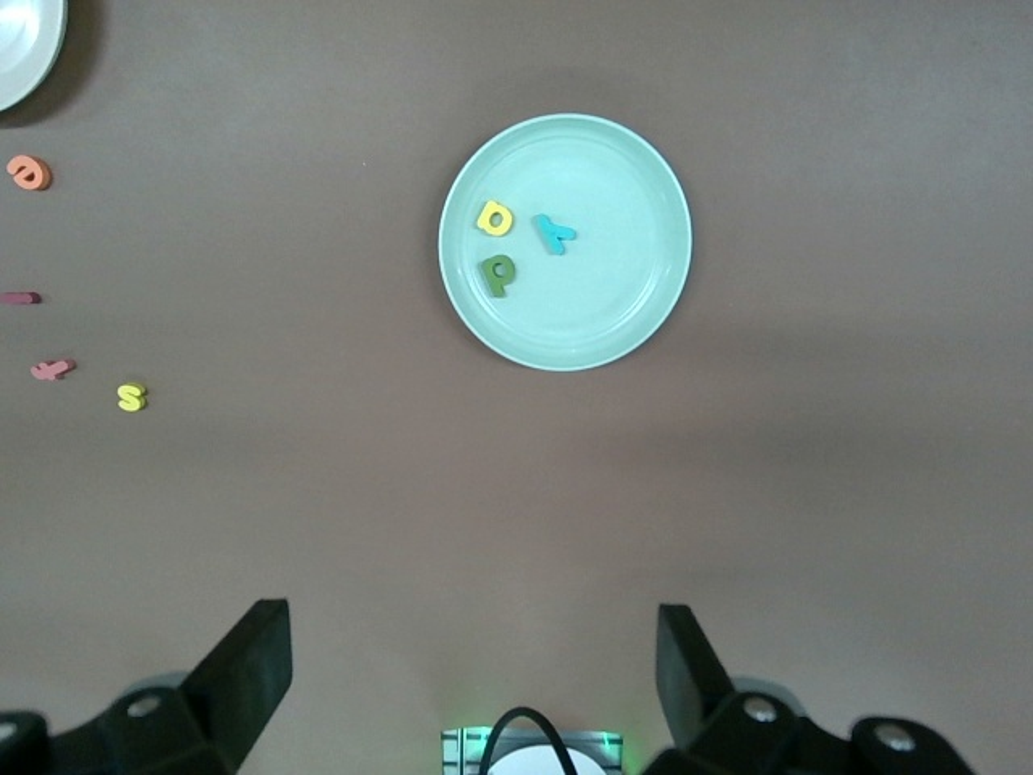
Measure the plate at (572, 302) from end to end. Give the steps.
True size ≈ 19.8 cm
Edge pixels: (565, 115), (565, 370)
Size in the image = 370 − 115 = 255 px
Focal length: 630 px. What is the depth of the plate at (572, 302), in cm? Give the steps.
Depth = focal length × true size ÷ size in the image = 630 × 19.8 ÷ 255 = 48.9 cm
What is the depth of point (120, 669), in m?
0.66
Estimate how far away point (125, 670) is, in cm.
65.5
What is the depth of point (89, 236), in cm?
51.4
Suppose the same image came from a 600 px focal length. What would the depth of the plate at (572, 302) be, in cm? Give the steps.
Depth = focal length × true size ÷ size in the image = 600 × 19.8 ÷ 255 = 46.6 cm
